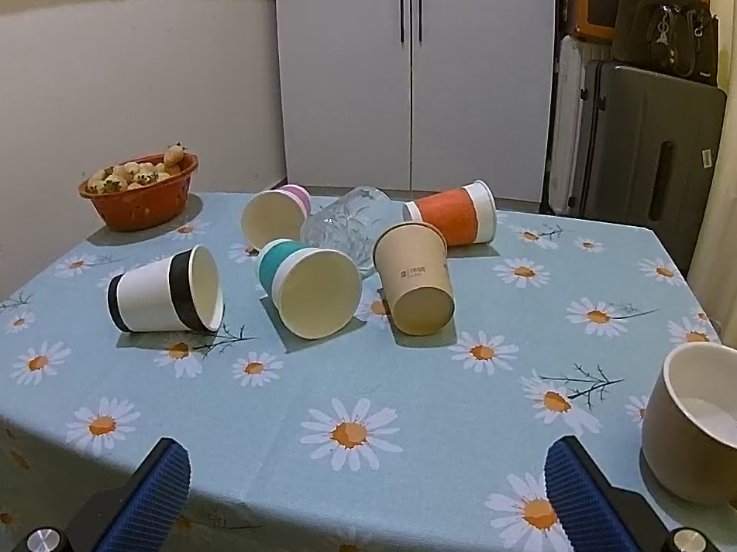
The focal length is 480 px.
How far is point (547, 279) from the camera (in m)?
0.470
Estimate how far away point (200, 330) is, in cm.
40.8
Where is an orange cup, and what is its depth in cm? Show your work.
Position in the image: (462, 213)
Opposite edges: (444, 191), (460, 245)
Span in pixels = sqrt((460 - 444)^2 + (245 - 191)^2) = 56 px
Real span ≈ 6.2 cm
Distance from the camera = focal length * real span / span in pixels = 480 * 6.2 / 56 = 53.1 cm
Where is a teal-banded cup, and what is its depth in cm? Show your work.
Position in the image: (311, 286)
Opposite edges: (297, 335), (316, 247)
Span in pixels = sqrt((316 - 297)^2 + (335 - 247)^2) = 90 px
Real span ≈ 7.3 cm
Distance from the camera = focal length * real span / span in pixels = 480 * 7.3 / 90 = 38.9 cm
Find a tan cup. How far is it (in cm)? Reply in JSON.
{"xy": [720, 419], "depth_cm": 25.7}
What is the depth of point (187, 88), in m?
1.172
